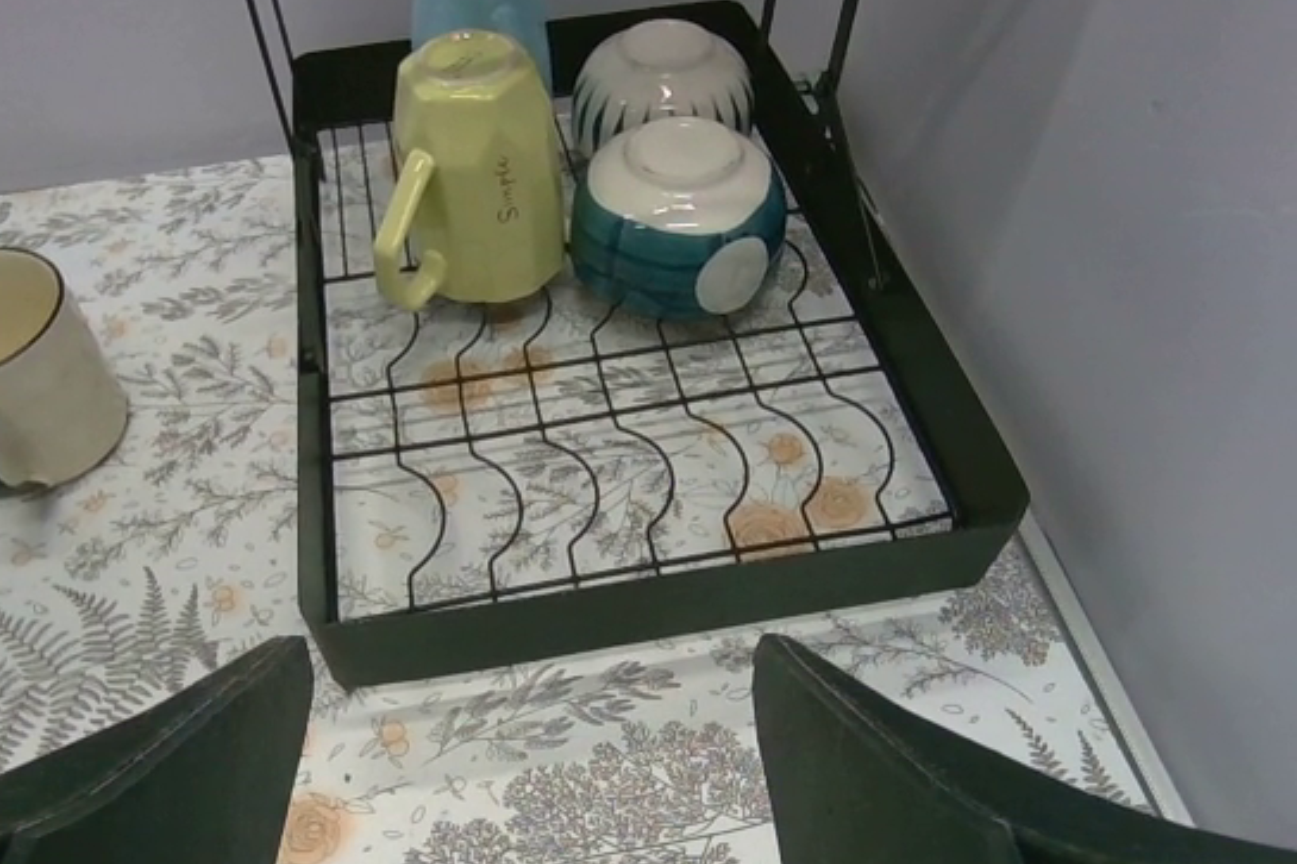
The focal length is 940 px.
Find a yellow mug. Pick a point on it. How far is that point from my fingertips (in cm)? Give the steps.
Where the fingertips would meet: at (527, 659), depth ≈ 14.9 cm
Yellow mug: at (474, 134), depth ≈ 42.4 cm
Ahead = object depth - fingertip depth = 42.4 - 14.9 = 27.5 cm
Right of the fingertips ≈ -2.7 cm
Down from the fingertips ≈ -20.3 cm
Straight-line distance = √(ahead² + right² + down²) = √(27.5² + (-2.7)² + (-20.3)²) = 34.3 cm
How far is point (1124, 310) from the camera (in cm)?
40.0
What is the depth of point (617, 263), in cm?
46.9
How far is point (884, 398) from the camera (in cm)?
46.6
